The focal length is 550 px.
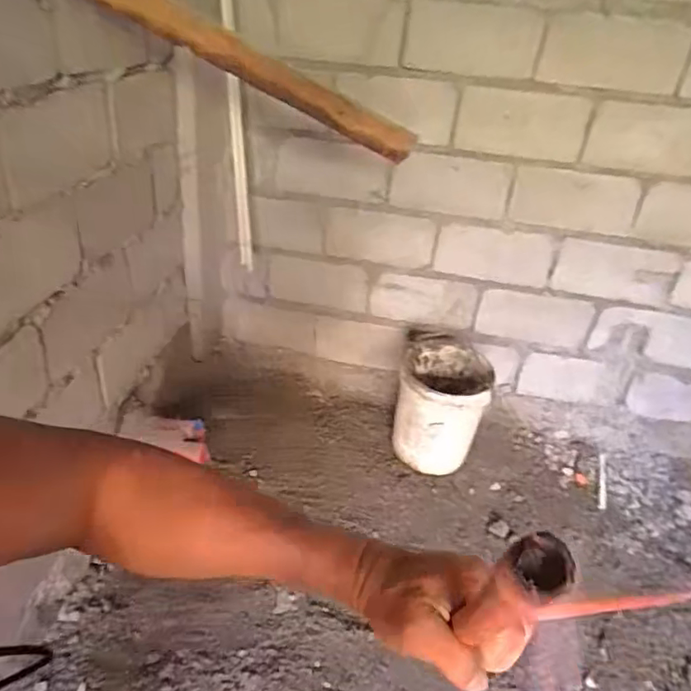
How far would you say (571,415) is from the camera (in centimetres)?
204.8

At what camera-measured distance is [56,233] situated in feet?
3.999

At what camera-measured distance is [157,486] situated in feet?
1.228

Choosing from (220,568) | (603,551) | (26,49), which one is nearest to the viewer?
(220,568)

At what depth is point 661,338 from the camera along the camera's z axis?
1.978m

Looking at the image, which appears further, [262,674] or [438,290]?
[438,290]

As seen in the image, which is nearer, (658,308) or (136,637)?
(136,637)

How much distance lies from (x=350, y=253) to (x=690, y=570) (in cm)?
144.6

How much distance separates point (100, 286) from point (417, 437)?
107.2 centimetres

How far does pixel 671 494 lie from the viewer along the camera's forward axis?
1.927 m

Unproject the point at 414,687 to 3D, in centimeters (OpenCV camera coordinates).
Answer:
(15.8, 78.3, 133.4)

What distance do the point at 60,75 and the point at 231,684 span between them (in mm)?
1400

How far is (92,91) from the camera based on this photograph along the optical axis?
121.3cm

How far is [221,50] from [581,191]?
1226 millimetres

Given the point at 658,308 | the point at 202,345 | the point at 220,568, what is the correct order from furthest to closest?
1. the point at 202,345
2. the point at 658,308
3. the point at 220,568

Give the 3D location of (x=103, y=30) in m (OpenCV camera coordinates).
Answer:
(-0.537, -0.702, 1.175)

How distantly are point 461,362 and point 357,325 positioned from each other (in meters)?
0.455

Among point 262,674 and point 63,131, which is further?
point 262,674

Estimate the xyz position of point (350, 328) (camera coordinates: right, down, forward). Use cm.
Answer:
(1.7, -7.2, 216.9)

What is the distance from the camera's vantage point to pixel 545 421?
2.068m

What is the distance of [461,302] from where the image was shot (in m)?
2.032

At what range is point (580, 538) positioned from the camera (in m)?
1.742

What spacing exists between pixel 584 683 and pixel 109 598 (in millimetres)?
1174
